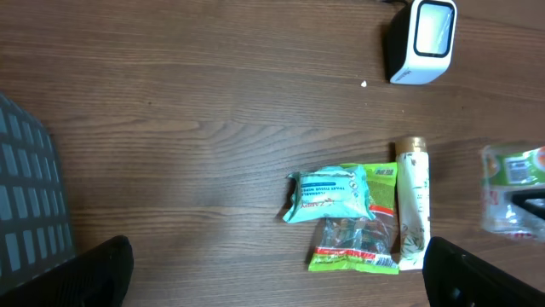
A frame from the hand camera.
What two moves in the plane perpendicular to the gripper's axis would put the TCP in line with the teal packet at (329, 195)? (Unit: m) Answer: right 0.08 meters, down 0.15 meters
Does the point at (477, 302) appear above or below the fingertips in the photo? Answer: below
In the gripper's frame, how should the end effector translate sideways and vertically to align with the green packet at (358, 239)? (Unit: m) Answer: right 0.13 meters, down 0.22 meters
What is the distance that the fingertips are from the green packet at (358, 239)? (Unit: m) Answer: roughly 0.35 meters
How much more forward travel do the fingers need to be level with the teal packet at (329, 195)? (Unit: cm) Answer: roughly 25 centimeters
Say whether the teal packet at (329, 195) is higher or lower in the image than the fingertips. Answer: higher
